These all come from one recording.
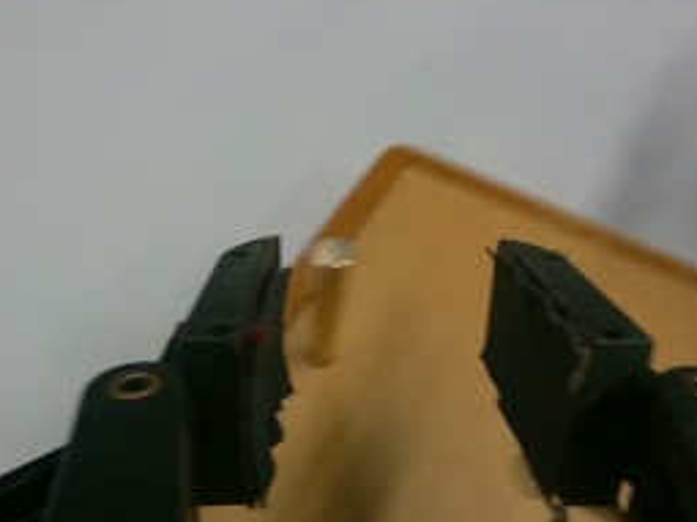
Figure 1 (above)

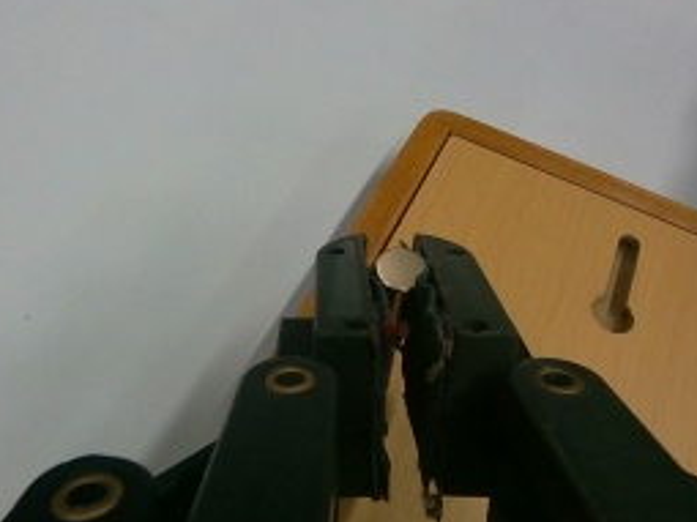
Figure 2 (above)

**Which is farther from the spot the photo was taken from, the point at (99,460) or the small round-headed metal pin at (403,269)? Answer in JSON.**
{"result": "small round-headed metal pin at (403,269)"}

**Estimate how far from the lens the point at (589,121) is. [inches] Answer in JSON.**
{"result_in": 8.1}

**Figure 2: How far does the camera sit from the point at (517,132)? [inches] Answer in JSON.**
{"result_in": 7.8}

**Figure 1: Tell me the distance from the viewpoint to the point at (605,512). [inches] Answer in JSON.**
{"result_in": 5.9}

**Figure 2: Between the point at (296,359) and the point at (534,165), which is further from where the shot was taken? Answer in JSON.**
{"result": "point at (534,165)"}

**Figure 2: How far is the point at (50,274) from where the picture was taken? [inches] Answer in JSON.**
{"result_in": 6.0}

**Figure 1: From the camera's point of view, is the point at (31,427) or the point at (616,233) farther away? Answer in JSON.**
{"result": "point at (616,233)"}

